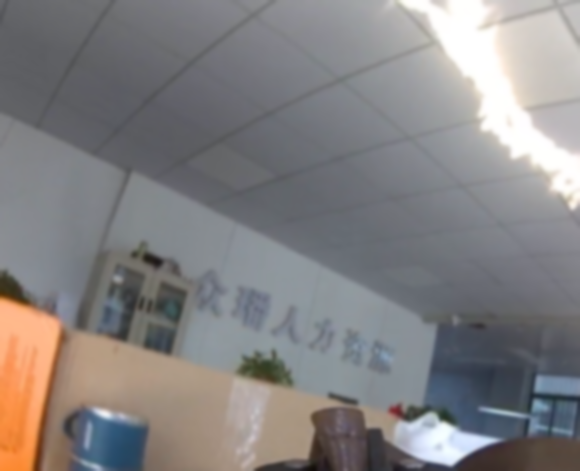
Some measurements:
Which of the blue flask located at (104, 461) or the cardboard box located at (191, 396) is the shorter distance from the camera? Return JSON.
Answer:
{"estimate": "blue flask"}
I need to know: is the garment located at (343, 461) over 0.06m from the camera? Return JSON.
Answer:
{"estimate": true}
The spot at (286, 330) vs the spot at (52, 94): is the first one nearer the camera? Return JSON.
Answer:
{"estimate": false}
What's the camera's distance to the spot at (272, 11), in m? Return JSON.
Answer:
{"estimate_m": 2.03}
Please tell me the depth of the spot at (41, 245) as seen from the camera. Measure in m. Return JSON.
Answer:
{"estimate_m": 3.42}
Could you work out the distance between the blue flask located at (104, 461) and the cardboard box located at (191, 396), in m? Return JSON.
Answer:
{"estimate_m": 0.14}
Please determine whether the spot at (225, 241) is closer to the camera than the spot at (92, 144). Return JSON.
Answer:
{"estimate": false}
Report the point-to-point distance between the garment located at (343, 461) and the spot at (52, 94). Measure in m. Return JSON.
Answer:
{"estimate_m": 3.56}
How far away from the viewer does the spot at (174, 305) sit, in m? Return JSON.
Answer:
{"estimate_m": 3.81}
